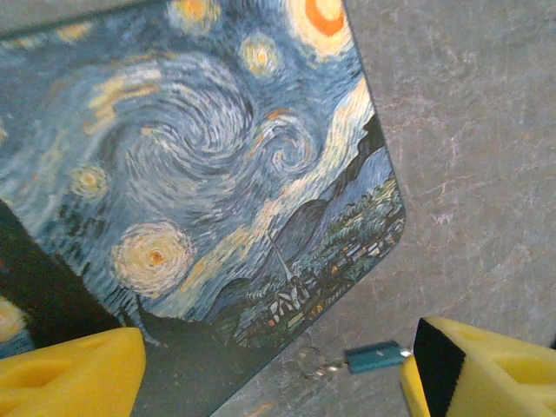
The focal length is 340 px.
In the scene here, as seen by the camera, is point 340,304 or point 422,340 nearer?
point 422,340

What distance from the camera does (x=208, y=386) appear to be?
118mm

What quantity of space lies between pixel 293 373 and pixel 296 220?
0.489 feet

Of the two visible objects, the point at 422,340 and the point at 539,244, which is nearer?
the point at 422,340

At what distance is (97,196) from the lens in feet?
0.31

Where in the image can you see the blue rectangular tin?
(373,357)

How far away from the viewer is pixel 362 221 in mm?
153

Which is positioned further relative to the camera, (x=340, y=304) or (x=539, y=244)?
(x=539, y=244)

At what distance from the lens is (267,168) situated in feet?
0.41

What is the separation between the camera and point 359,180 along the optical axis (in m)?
0.15

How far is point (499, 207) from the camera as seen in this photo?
377 mm

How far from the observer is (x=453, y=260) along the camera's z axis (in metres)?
0.33

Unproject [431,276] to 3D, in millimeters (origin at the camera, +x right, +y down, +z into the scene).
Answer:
(146, 62, 315)

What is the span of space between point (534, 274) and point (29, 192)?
1.794 feet

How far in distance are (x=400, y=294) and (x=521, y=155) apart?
0.25 metres

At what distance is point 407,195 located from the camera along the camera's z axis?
0.938ft

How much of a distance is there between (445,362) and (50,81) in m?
0.12

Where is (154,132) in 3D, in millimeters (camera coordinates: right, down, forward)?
(-36, -23, 101)
